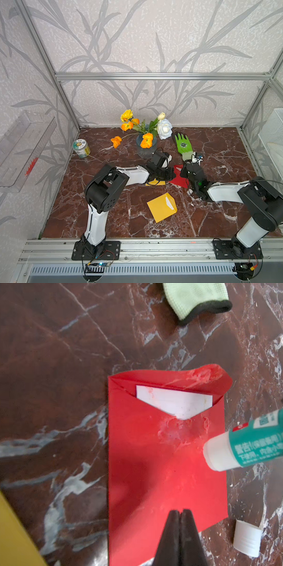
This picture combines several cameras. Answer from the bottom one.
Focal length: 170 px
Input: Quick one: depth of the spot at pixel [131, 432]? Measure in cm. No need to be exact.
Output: around 11 centimetres
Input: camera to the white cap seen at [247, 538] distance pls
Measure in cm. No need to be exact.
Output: around 14 centimetres
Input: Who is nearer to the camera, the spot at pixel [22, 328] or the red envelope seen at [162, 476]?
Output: the spot at pixel [22, 328]
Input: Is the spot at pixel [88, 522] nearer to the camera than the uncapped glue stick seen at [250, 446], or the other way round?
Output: the uncapped glue stick seen at [250, 446]
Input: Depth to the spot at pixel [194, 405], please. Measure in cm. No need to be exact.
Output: around 14 centimetres
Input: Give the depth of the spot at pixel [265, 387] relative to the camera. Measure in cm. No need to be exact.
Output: around 20 centimetres
